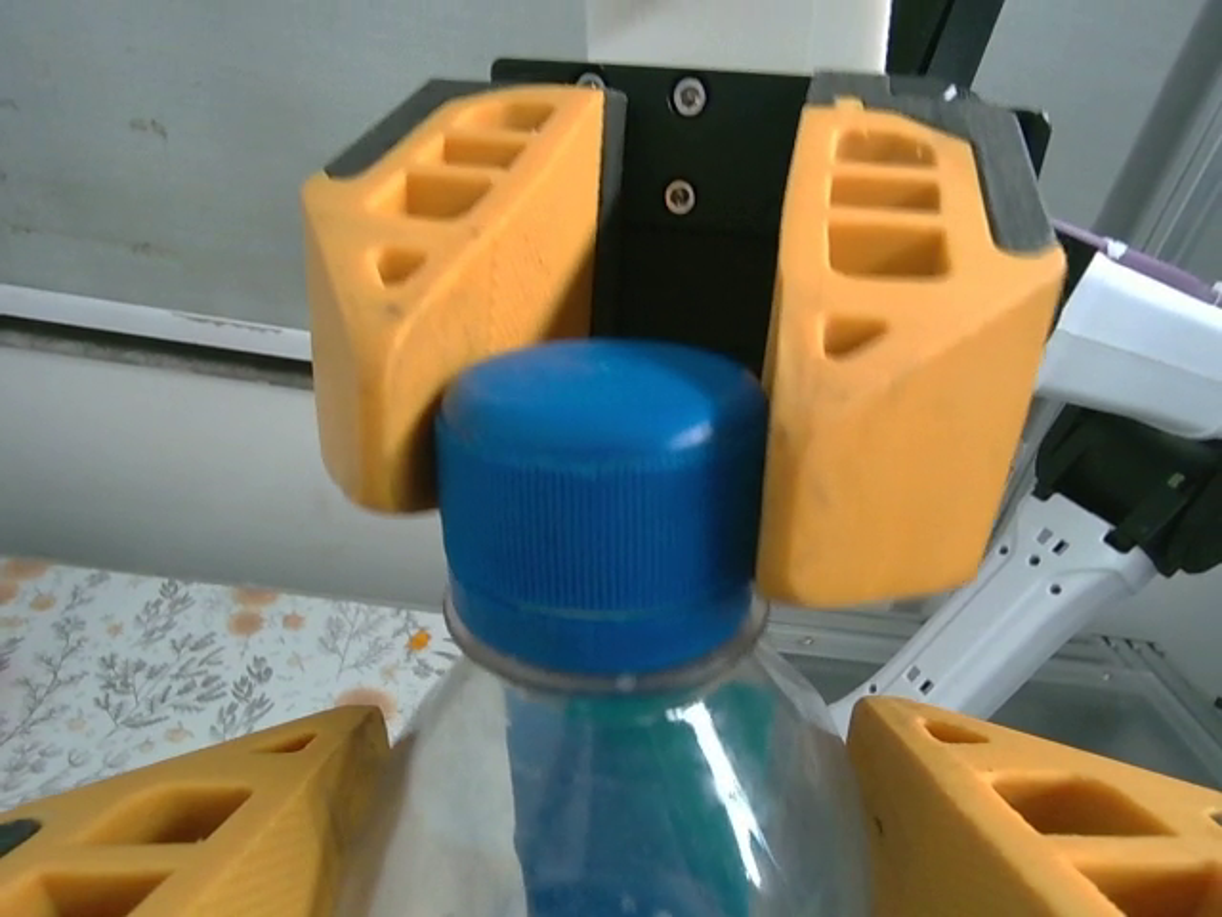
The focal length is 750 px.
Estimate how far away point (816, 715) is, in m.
0.080
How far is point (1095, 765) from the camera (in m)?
0.071
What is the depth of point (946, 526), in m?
0.066
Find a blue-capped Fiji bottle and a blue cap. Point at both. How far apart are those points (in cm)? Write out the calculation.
Blue-capped Fiji bottle: pixel (617, 755), depth ≈ 6.3 cm
Blue cap: pixel (600, 463), depth ≈ 5.5 cm
Offset across the image ≈ 2.5 cm
Depth offset = 6.3 - 5.5 = 0.8 cm
Distance = sqrt(offset across the image^2 + depth offset^2) = sqrt(2.5^2 + 0.8^2) = 2.6 cm
